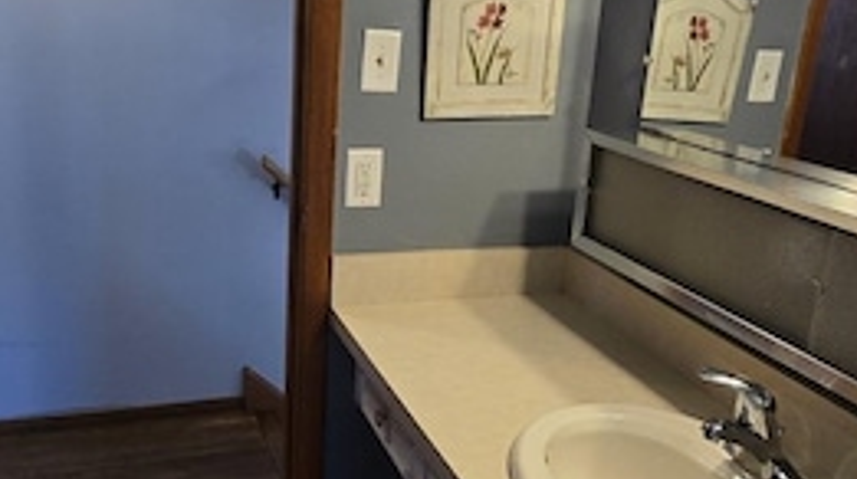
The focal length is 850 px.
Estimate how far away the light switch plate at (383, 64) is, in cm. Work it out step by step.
Endpoints: (383, 28), (379, 94)
Real size ≈ 12.2 cm
Size in pixels = √((383 - 379)² + (94 - 28)²) = 66 px
Distance from the camera = focal length × real size / size in pixels = 850 × 12.2 / 66 = 157.1 cm
